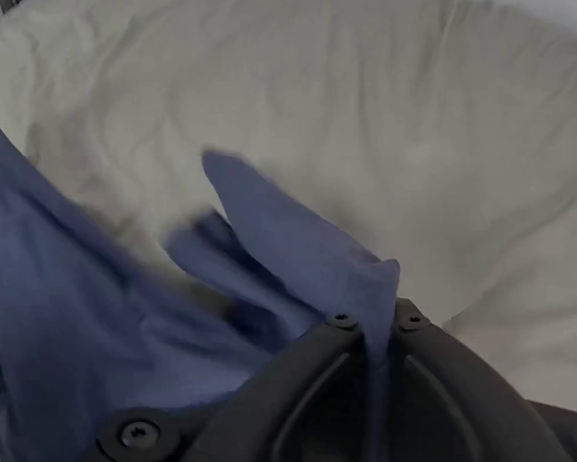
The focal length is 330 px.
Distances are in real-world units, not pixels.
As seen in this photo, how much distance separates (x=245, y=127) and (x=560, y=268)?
1.158 feet

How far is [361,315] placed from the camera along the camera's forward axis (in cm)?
10.1

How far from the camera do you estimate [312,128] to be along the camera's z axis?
34.0 cm

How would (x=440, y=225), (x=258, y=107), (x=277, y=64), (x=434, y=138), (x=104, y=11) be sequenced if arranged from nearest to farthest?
(x=440, y=225)
(x=434, y=138)
(x=258, y=107)
(x=277, y=64)
(x=104, y=11)

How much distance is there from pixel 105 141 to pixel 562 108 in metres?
0.616

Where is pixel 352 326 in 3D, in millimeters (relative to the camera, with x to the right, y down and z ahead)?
(18, 29, 96)

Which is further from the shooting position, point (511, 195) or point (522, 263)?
point (511, 195)

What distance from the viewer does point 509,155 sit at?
1.001 ft

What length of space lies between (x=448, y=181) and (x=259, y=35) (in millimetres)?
343

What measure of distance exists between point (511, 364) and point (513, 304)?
0.171ft

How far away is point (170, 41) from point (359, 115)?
12.75 inches

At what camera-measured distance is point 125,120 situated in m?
0.364

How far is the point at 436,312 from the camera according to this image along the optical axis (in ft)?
0.795

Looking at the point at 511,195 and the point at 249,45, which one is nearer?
the point at 511,195

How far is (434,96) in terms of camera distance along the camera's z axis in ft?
1.159

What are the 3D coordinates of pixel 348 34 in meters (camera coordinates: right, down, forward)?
(0.078, -0.290, 0.427)

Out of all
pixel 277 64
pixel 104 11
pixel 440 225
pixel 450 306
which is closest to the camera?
pixel 450 306

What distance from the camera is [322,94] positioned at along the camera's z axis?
1.191 ft

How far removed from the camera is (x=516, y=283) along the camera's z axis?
0.790ft

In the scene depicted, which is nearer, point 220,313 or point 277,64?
point 220,313

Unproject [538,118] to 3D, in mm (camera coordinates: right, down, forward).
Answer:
(327, -137, 330)

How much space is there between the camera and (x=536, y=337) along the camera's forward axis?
21.7cm

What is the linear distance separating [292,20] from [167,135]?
0.920ft
